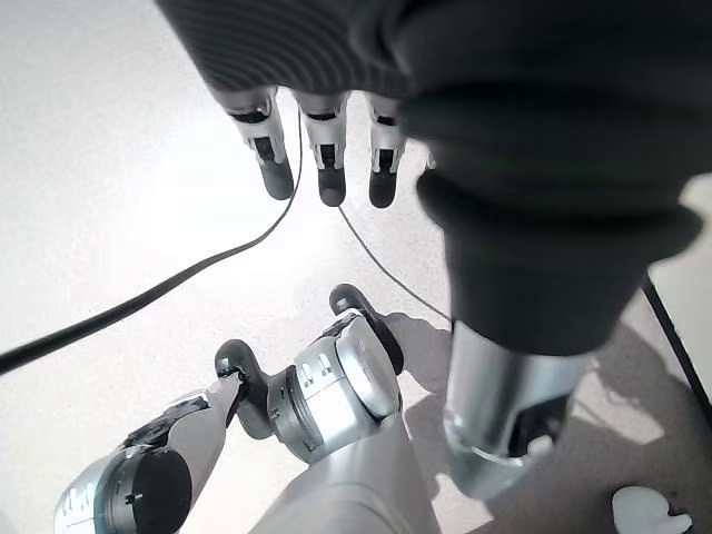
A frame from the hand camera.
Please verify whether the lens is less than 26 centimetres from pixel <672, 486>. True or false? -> false
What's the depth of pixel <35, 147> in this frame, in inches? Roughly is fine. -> roughly 26 inches
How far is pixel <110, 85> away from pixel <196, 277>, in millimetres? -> roughly 377 millimetres
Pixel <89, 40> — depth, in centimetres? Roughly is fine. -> roughly 63 centimetres
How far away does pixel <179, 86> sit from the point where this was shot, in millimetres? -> roughly 614 millimetres
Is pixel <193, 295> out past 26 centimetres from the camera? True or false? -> true
